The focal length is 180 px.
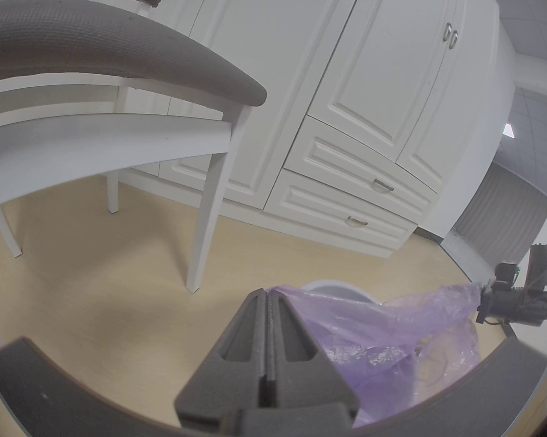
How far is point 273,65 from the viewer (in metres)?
0.384

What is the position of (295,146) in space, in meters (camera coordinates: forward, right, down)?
(0.527, 0.070, -0.225)

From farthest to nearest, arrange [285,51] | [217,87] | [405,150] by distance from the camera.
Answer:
[405,150], [285,51], [217,87]

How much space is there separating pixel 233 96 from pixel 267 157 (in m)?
0.415

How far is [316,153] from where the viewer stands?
54.3 cm

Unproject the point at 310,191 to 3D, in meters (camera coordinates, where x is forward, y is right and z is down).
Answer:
(0.629, 0.135, -0.096)

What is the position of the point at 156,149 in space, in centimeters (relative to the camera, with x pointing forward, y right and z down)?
(11.9, -9.4, -5.5)

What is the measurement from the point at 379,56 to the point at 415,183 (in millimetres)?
521

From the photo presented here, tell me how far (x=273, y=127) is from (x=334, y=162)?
0.235 m

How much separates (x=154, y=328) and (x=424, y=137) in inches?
39.83

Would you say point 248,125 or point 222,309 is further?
point 248,125

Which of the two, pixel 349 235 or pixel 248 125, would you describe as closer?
pixel 248 125

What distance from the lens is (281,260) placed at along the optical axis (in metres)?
0.610

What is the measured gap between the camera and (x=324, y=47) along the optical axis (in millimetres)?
356

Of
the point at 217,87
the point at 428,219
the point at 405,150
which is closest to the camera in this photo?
the point at 217,87

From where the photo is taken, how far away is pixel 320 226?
730 mm

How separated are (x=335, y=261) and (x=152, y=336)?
2.210ft

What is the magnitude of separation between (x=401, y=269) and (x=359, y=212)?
1.754ft

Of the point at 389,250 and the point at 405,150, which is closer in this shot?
the point at 405,150

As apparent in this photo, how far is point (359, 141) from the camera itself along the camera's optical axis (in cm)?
52.9

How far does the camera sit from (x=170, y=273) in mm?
399

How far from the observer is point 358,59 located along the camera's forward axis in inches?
14.75

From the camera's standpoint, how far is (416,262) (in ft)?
3.470
